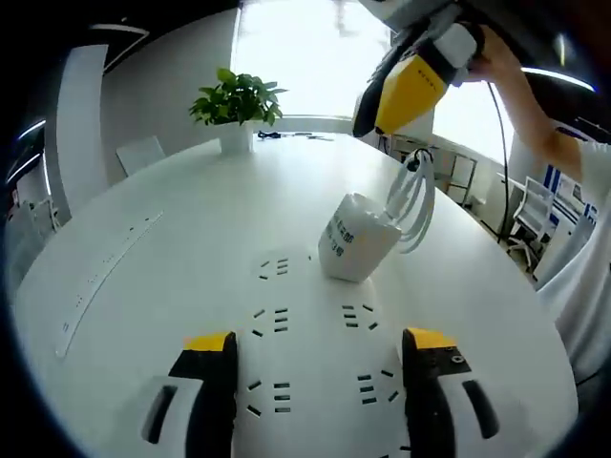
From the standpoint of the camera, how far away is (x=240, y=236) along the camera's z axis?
0.741ft

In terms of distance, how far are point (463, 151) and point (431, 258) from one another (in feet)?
9.51

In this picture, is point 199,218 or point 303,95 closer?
point 199,218

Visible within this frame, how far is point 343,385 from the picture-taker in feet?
0.26

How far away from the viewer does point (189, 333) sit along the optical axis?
4.64 inches

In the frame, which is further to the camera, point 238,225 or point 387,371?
point 238,225

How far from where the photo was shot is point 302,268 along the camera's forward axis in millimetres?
149

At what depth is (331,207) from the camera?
29.5cm

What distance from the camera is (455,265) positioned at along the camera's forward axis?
0.19 meters

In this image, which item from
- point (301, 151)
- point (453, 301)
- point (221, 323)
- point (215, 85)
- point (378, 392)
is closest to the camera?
point (378, 392)

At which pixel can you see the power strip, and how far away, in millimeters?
(310,367), 88 millimeters

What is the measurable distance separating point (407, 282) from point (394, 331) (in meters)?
0.06

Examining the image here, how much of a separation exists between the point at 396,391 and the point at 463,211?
39.5 centimetres

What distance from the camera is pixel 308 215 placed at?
273 mm

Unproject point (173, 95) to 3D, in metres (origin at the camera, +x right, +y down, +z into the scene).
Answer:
(-1.755, -1.786, 1.530)

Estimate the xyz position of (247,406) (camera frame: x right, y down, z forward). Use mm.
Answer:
(-32, 81, 68)

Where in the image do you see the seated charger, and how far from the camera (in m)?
(357, 248), 0.119 m

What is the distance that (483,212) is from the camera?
2.26 metres

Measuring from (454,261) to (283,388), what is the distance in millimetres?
227
